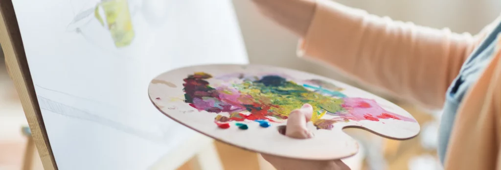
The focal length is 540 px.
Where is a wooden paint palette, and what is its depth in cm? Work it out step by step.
Position in the image: (272, 107)
Edges: (148, 90), (419, 129)
Span in pixels = sqrt((419 - 148)**2 + (129 - 90)**2) = 274 px
Actual span ~ 38.0 cm
Distance = focal length * actual span / span in pixels = 540 * 38.0 / 274 = 74.9 cm
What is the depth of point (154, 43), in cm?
91.8
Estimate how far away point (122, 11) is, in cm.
85.6
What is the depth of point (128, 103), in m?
0.859
